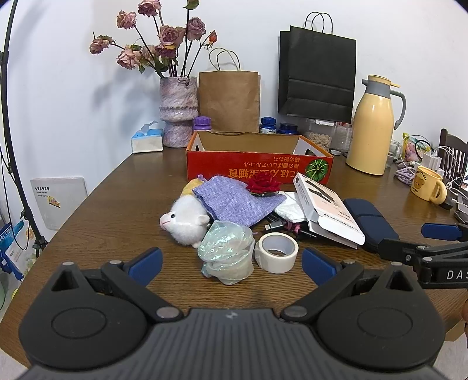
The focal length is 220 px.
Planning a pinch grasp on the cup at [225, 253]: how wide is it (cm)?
5.6 cm.
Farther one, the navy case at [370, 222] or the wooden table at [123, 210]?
The wooden table.
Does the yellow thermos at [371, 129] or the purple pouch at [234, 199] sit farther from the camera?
The yellow thermos.
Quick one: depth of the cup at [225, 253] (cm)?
21.1 cm.
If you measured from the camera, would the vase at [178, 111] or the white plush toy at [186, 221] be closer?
The white plush toy.
